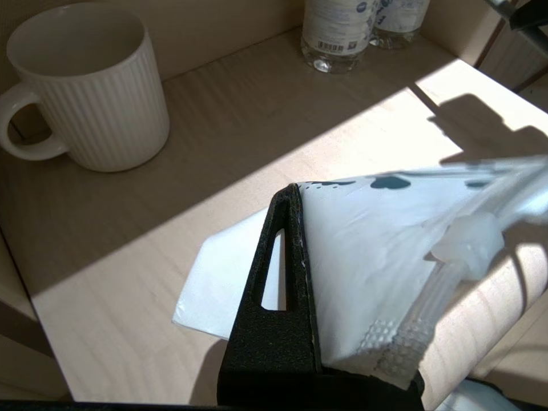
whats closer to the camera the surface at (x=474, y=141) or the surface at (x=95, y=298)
The surface at (x=95, y=298).
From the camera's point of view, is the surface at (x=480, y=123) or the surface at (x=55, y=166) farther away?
The surface at (x=480, y=123).
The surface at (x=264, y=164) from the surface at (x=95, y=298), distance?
16.5 cm.
